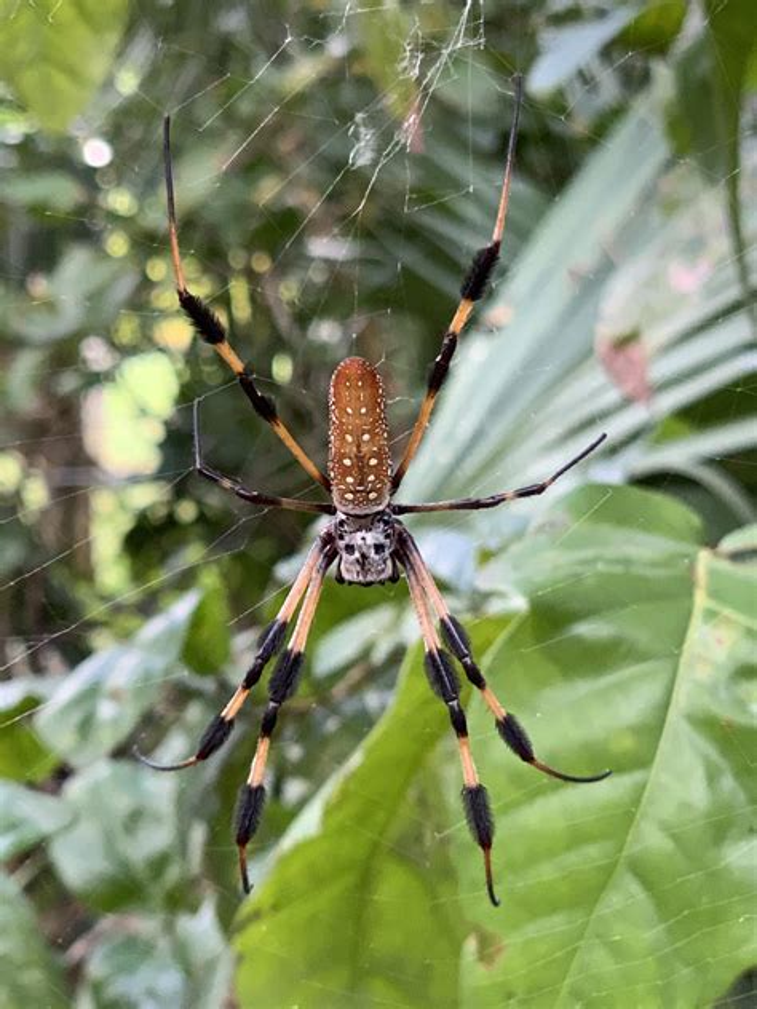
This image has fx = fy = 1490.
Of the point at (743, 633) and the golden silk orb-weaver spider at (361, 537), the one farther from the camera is the golden silk orb-weaver spider at (361, 537).
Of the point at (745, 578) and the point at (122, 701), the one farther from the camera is the point at (122, 701).
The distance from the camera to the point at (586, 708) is seventeen centimetres.
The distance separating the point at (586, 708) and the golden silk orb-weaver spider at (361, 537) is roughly six centimetres.
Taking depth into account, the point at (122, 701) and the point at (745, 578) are nine centimetres apart.
